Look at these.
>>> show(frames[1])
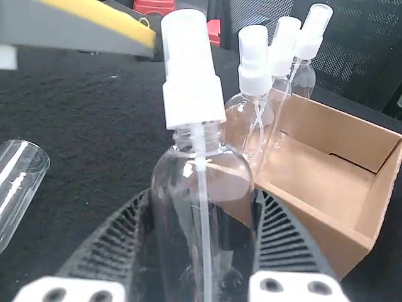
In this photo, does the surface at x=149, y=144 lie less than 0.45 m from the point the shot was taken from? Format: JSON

{"estimate": true}

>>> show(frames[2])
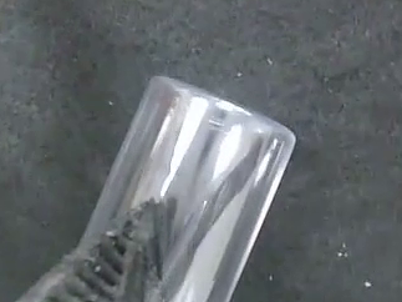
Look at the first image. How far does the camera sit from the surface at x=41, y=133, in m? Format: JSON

{"estimate_m": 0.301}

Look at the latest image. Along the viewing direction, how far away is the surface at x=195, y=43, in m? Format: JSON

{"estimate_m": 0.165}

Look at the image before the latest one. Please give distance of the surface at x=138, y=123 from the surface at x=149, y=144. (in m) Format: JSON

{"estimate_m": 0.037}

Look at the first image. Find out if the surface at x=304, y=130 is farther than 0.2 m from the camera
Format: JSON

{"estimate": true}

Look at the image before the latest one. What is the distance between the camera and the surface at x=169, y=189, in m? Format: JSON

{"estimate_m": 0.110}

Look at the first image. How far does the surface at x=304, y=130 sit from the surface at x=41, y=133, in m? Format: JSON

{"estimate_m": 0.280}

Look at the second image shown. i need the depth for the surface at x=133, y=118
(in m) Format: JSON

{"estimate_m": 0.166}

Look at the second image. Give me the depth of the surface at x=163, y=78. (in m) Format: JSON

{"estimate_m": 0.164}

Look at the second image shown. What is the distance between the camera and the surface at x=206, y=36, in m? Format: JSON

{"estimate_m": 0.165}

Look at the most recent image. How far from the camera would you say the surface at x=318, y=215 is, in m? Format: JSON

{"estimate_m": 0.163}

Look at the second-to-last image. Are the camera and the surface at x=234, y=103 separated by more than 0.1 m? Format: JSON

{"estimate": true}

